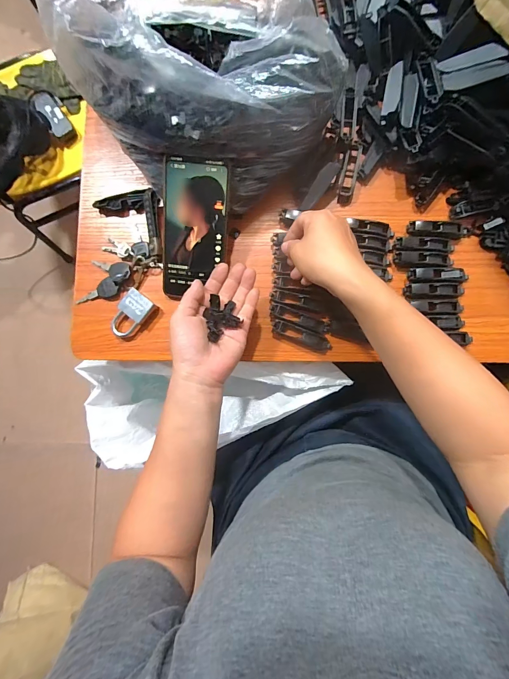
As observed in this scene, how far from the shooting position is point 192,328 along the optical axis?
0.32 metres

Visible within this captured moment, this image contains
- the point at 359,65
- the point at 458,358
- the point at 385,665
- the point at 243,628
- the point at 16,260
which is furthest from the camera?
the point at 16,260

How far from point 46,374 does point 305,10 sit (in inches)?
47.55

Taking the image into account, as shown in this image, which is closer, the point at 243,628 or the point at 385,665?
the point at 385,665

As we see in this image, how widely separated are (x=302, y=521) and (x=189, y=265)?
0.30 meters

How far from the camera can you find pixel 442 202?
403 mm

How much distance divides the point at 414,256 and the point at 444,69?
20.8 centimetres

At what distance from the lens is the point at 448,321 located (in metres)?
0.38

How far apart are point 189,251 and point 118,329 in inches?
5.40

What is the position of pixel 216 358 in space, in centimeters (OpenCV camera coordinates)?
(-3.8, 1.8, 32.0)

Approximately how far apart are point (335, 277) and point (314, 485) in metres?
0.20

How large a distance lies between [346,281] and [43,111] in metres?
0.90

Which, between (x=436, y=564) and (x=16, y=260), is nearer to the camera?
(x=436, y=564)

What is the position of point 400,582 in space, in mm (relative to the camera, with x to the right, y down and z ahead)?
(89, 148, 196)

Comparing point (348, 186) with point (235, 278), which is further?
point (348, 186)

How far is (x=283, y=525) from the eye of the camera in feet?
0.76

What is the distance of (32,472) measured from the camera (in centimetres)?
112.2

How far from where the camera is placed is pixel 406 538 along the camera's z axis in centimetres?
21.7

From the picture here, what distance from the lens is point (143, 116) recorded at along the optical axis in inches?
13.03

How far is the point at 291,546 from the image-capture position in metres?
0.22

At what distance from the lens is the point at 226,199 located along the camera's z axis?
0.36m

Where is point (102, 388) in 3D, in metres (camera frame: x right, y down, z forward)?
(-0.225, 0.071, 0.478)

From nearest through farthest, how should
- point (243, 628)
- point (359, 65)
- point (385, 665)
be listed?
point (385, 665)
point (243, 628)
point (359, 65)
